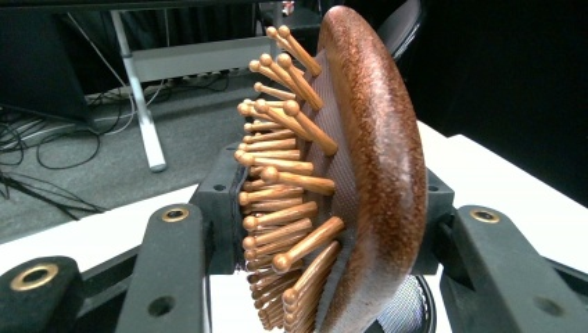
Could you estimate how far pixel (468, 57) is from the camera? Measure in centimeters. Use a full sentence.
=> Measured from the camera, pixel (468, 57) is 112.7 centimeters away.
How far away from the viewer does pixel (447, 28) sit? Measure in centimeters. Use a full sentence.
=> Pixel (447, 28) lies at roughly 117.2 centimeters from the camera.
Is pixel (523, 157) less than 140 centimeters away from where the picture was taken? (Y/N)
=> Y
Is pixel (114, 79) at less than 330 centimeters from the camera? (Y/N)
=> Y
Camera-to-pixel (524, 188) range? Measure in centimeters. Use a full sentence.
=> From the viewpoint of this photo, pixel (524, 188) is 43.1 centimeters away.
